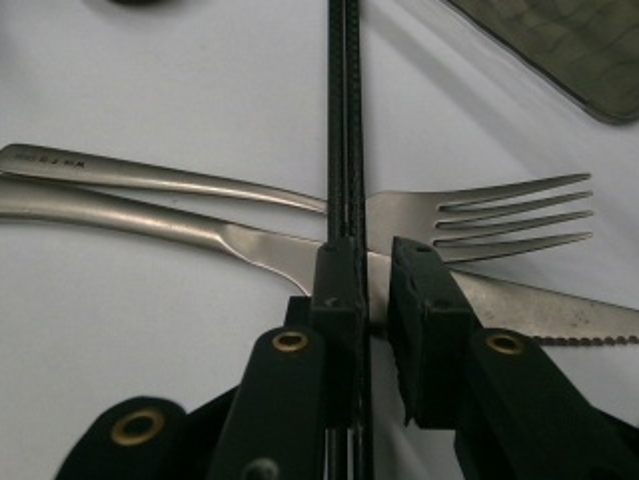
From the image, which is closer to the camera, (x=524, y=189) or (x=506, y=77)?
(x=524, y=189)

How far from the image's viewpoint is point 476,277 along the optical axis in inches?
4.66

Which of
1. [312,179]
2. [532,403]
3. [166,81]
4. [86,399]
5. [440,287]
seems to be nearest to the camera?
[532,403]

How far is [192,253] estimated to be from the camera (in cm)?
13.5

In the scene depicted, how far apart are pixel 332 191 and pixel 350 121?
0.098ft

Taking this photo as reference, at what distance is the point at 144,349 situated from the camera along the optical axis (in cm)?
12.3

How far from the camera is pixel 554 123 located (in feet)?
0.459

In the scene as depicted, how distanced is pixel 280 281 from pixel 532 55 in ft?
0.379

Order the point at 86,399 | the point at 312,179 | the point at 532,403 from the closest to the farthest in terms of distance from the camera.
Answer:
the point at 532,403, the point at 86,399, the point at 312,179

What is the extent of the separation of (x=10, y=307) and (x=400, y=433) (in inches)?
4.77

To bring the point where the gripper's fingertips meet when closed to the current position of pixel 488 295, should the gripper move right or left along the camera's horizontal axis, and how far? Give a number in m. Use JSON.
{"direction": "right", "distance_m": 0.034}

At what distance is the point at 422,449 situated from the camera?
0.336 ft

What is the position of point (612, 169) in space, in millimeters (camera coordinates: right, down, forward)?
(90, -22, 130)

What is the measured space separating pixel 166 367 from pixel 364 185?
78 millimetres

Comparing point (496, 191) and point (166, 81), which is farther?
point (166, 81)

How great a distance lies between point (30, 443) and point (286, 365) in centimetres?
9.7

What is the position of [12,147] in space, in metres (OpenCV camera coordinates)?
(-0.113, -0.034, 0.161)

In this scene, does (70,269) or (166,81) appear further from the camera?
(166,81)

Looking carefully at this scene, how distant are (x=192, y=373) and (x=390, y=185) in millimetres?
80

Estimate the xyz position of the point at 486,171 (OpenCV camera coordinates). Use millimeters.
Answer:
(52, -22, 135)

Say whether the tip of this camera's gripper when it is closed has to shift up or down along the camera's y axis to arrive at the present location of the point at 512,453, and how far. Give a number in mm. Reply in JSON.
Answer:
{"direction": "down", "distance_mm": 18}

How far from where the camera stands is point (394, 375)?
0.094 metres

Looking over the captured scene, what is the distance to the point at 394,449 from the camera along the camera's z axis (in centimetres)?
9.6

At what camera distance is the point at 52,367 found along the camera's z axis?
124 millimetres

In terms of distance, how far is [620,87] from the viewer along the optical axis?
12.7 centimetres

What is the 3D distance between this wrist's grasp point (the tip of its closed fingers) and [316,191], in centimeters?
3.8

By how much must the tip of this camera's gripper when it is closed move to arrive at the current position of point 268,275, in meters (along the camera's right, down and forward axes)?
(-0.026, 0.004, 0.017)
